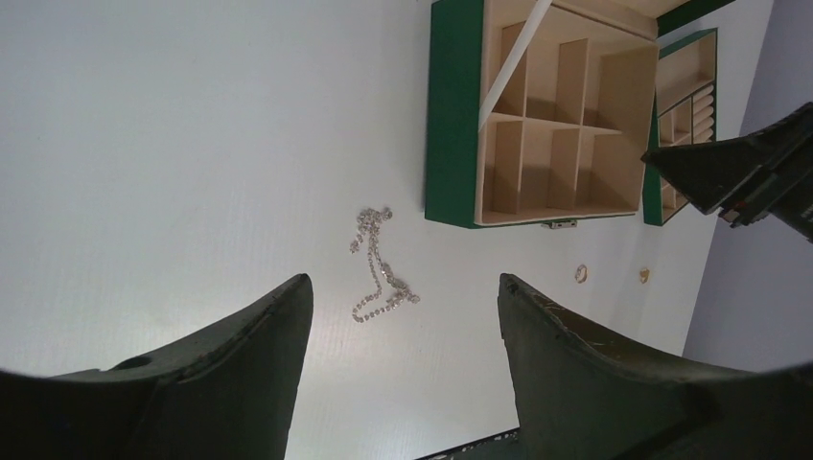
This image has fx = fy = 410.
What's the range from the camera to the box @ column 548, row 167?
16.2 inches.
gripper to the box @ column 548, row 167: go left or go right?
Right.
